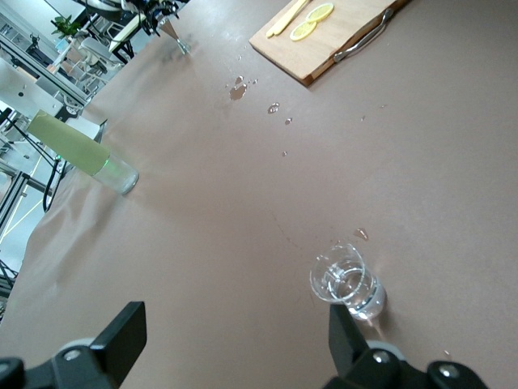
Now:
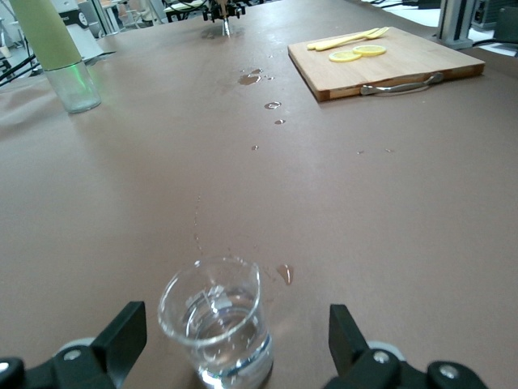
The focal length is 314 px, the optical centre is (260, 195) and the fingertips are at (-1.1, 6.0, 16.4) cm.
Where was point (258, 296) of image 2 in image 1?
[359, 259]
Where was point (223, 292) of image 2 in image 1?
[336, 266]
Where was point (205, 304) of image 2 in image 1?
[330, 276]
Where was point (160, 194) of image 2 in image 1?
[244, 222]
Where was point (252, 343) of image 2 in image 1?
[369, 284]
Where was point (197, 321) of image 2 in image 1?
[331, 287]
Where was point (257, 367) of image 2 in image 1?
[378, 295]
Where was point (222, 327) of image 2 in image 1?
[347, 285]
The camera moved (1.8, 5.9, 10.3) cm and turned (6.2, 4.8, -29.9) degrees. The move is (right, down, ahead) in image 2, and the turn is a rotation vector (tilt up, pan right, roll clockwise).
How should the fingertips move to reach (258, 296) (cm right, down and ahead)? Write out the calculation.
In image 1: (359, 259)
Lens distortion: small
Corrected for the turn = (359, 259) rotated by (-6.2, -4.8, 29.9) degrees = (281, 328)
Disparity in y = 328 - 296 = 32 px
Pixels from centre = 328 - 195 = 133 px
Depth = (focal length × move down - pixels from centre × move ahead) / disparity = (314 × 5.9 - 133 × 10.3) / 32 = (1852.6 - 1369.9) / 32 = 482.7 / 32 = 15.1 cm
Right of the camera = (x - centre x) × depth / focal length = (258 - 260) × 15.1 / 314 = -0.1 cm
Down from the camera = (y - centre y) × depth / focal length = (296 - 195) × 15.1 / 314 = 4.9 cm
Offset = (right, down, depth) - fingertips = (-0.1, 4.9, 15.1) - (-1.1, 6.0, 16.4) = (1.0, -1.1, -1.3) cm
Between the fingers? maybe
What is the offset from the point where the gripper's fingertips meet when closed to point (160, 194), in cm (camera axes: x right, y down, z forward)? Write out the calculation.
In image 1: (244, 222)
Lens distortion: small
Corrected for the turn = (244, 222) rotated by (-6.2, -4.8, 29.9) degrees = (198, 237)
Disparity in y = 237 - 194 = 43 px
Pixels from centre = 237 - 195 = 42 px
Depth = (focal length × move down - pixels from centre × move ahead) / disparity = (314 × 5.9 - 42 × 10.3) / 43 = (1852.6 - 432.6) / 43 = 1420 / 43 = 33.0 cm
Right of the camera = (x - centre x) × depth / focal length = (160 - 260) × 33.0 / 314 = -10.5 cm
Down from the camera = (y - centre y) × depth / focal length = (194 - 195) × 33.0 / 314 = -0.1 cm
Offset = (right, down, depth) - fingertips = (-10.5, -0.1, 33.0) - (-1.1, 6.0, 16.4) = (-9.4, -6.1, 16.6) cm
Between the fingers? no
